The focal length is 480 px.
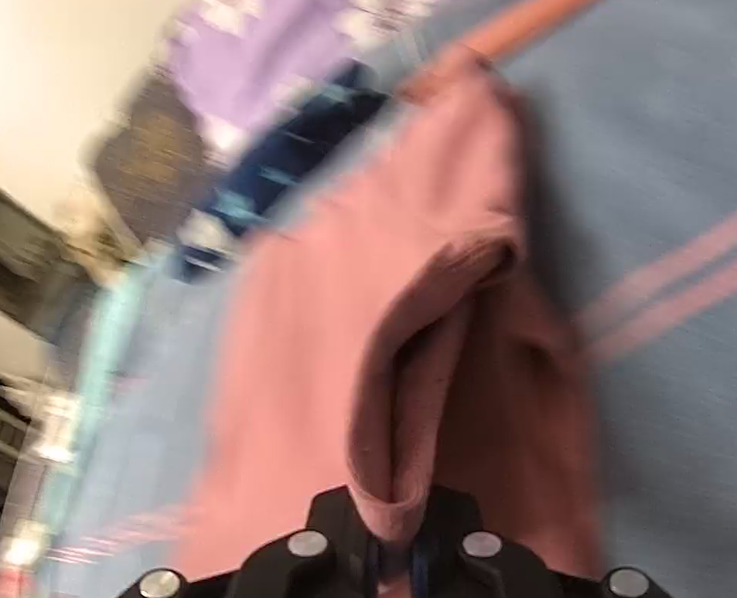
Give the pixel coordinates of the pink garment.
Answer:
(359,304)

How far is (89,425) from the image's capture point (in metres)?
0.776

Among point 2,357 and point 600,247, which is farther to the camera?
point 2,357

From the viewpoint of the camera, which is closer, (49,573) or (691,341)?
(691,341)

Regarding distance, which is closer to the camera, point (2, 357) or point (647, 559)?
point (647, 559)

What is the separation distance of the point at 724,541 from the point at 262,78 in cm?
121.9

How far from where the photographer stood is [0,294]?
9.954 feet

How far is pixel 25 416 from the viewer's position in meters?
3.364

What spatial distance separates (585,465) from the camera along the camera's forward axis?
12.3 centimetres

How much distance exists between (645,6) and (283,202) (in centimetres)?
41.4

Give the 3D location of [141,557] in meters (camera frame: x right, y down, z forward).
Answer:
(-0.191, 0.209, 0.317)

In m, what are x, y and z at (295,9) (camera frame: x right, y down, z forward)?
(-0.179, -0.687, 0.966)

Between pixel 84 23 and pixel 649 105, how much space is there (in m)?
1.663

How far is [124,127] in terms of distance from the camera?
1.308 meters

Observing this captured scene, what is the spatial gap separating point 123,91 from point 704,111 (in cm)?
163.1

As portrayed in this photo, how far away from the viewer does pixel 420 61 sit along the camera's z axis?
59.2 cm

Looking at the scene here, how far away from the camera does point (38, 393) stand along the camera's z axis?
107.36 inches

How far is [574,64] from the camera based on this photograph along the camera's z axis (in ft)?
0.754
